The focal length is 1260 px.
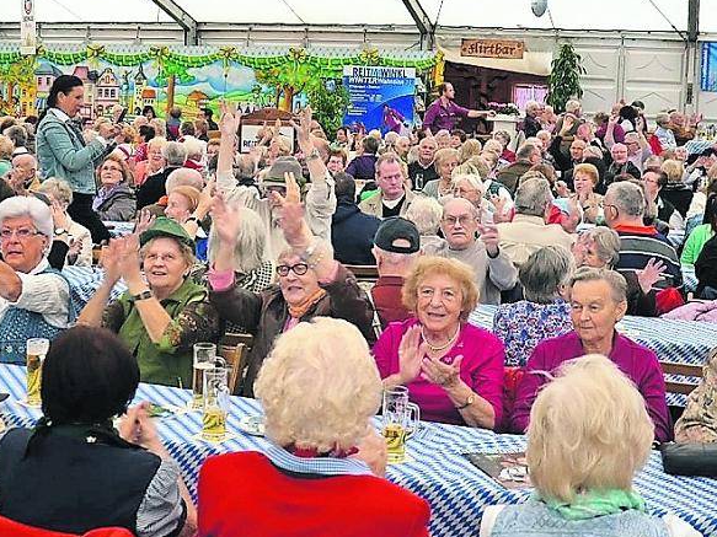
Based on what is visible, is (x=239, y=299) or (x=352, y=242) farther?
(x=352, y=242)

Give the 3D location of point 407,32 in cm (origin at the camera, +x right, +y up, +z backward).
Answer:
(78, 373, -2000)

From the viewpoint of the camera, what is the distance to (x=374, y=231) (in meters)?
6.63

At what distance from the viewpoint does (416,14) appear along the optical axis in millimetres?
19170

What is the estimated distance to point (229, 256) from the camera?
13.8ft

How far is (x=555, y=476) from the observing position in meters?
2.11

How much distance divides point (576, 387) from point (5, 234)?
2745 mm

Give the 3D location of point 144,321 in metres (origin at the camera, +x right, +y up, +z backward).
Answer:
(-0.67, -0.17, -3.95)

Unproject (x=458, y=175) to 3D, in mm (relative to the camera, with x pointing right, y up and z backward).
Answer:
(578, 543, -7365)

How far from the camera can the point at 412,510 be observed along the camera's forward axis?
88.1 inches

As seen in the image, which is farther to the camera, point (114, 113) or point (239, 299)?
point (114, 113)

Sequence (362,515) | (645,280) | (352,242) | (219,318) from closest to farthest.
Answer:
(362,515) → (219,318) → (645,280) → (352,242)

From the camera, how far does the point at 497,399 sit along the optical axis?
11.9 ft

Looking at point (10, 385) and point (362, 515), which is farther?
point (10, 385)

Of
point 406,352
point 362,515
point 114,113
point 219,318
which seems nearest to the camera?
point 362,515

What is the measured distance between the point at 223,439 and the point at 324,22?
58.3ft

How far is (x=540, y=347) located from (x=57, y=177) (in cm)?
456

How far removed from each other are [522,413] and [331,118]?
14.4 metres

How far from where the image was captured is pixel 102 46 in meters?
20.0

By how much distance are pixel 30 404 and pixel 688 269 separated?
4.41 metres

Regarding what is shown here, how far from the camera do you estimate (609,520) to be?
6.88 feet

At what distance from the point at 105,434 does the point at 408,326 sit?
5.31 feet

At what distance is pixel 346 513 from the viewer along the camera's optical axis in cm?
223
